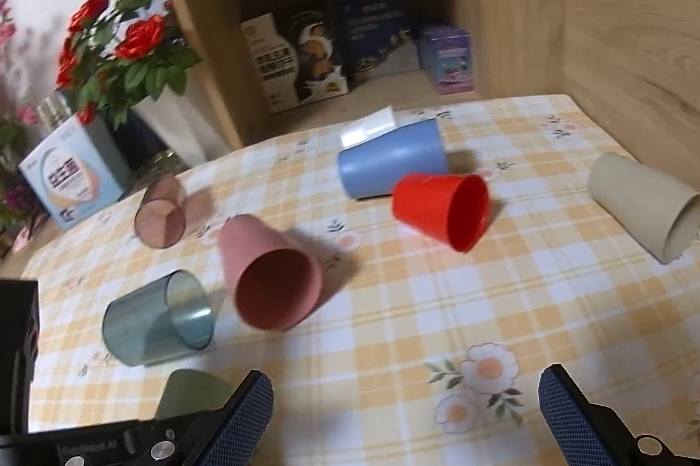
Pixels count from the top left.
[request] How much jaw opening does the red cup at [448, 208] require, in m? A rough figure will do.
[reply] Looks like 0.05 m.
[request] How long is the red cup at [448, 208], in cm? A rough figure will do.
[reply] It measures roughly 8 cm.
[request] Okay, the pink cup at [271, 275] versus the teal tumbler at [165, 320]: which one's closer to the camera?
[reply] The teal tumbler is closer.
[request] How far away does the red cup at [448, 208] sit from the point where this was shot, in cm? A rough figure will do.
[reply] It's roughly 26 cm from the lens.
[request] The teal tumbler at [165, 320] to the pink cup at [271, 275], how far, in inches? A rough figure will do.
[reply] Roughly 4 in in a straight line.
